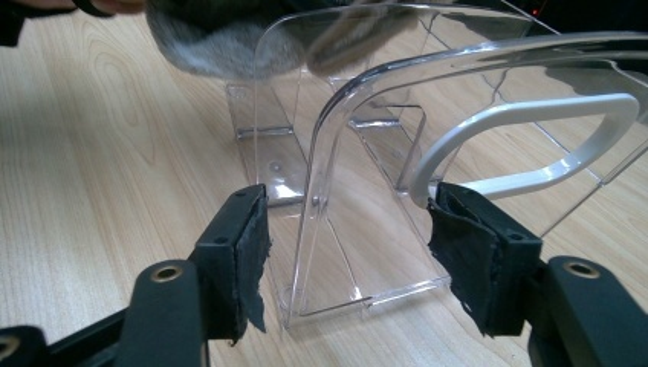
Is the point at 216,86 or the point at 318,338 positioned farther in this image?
the point at 216,86

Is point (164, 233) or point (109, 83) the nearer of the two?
point (164, 233)

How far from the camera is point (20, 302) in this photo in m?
0.161

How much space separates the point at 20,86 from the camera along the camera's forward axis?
27.1cm

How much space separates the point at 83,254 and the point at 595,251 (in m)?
0.326

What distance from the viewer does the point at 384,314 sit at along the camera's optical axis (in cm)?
18.0

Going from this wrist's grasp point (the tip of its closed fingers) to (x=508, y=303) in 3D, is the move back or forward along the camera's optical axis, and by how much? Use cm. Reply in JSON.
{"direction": "back", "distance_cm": 3.9}

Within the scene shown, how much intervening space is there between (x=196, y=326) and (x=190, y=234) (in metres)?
0.157

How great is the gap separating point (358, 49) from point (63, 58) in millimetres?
305

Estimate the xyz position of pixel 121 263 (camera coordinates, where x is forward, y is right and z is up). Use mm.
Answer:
(180, -110, -43)

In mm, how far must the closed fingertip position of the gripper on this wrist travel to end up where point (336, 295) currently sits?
89

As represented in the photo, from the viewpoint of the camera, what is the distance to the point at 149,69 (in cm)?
31.3

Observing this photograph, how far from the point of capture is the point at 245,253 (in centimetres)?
7.6

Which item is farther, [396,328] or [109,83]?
[109,83]

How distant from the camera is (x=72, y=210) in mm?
199

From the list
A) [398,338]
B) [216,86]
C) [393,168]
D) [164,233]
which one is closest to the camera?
[398,338]

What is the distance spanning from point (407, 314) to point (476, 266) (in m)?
0.115

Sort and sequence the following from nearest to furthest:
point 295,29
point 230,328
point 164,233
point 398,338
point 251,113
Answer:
point 230,328 → point 295,29 → point 398,338 → point 164,233 → point 251,113

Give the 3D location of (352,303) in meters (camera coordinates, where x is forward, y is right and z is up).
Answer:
(0.182, 0.016, -0.065)

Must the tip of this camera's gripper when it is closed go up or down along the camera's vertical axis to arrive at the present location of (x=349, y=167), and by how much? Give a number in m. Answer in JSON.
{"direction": "up", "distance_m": 0.021}

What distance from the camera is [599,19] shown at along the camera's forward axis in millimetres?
1374

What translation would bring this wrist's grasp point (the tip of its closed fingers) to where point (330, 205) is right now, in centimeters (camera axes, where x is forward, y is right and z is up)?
(11.5, -0.3, -0.6)

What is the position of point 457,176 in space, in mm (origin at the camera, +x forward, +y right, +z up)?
(271, 110, 6)

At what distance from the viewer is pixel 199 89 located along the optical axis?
0.986 feet

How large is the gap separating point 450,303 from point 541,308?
13.4 centimetres

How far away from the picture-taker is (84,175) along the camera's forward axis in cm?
21.8

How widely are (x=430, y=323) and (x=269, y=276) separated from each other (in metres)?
0.092
